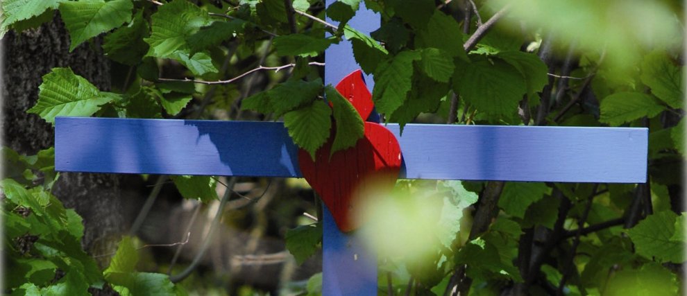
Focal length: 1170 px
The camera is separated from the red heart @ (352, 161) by 1.29m.
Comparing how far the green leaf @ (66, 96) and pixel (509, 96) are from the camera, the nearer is pixel (509, 96).
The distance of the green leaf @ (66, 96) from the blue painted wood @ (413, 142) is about 0.44m.
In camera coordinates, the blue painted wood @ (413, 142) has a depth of 1.31m.
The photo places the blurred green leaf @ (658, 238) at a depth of 1.51m.
